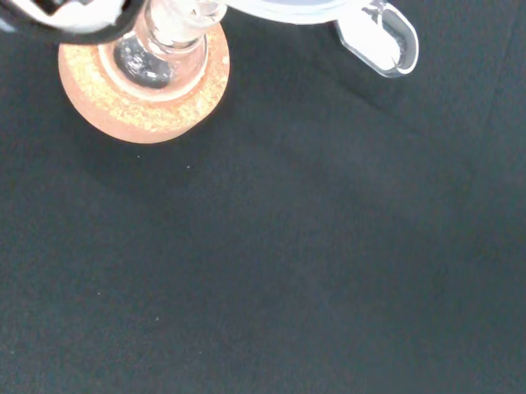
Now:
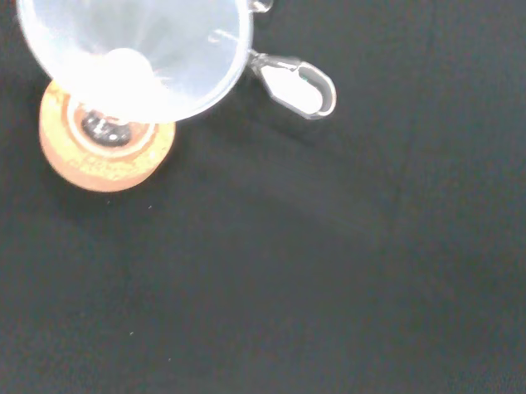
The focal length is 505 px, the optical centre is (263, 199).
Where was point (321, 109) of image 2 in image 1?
[401, 66]
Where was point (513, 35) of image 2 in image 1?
out of view
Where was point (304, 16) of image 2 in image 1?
out of view
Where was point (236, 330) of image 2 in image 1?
[277, 323]
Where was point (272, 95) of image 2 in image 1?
[344, 42]
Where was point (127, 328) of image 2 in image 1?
[150, 312]
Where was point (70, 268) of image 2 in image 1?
[87, 234]
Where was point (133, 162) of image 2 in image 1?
[176, 111]
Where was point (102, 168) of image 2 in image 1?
[137, 115]
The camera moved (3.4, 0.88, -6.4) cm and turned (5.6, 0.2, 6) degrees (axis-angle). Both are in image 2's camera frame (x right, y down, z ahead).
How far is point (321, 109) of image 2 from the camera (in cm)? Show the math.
Same point in image 1: (401, 66)
Lens distortion: small
Without the rotation = (401, 66) rotated by (-5.6, -0.2, -6) degrees = (384, 104)
Shift in x = 384 - 321 = 63 px
Pixels from centre = 384 - 263 = 121 px
Depth = (focal length * move right - pixels from centre * move ahead) / shift = (505 * 3.4 - 121 * (-6.4)) / 63 = (1717 - (-774.4)) / 63 = 2491.4 / 63 = 39.5 cm
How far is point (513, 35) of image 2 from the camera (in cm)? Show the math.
Same point in image 1: out of view, so can't triangulate
Depth by eye: about 54.1 cm
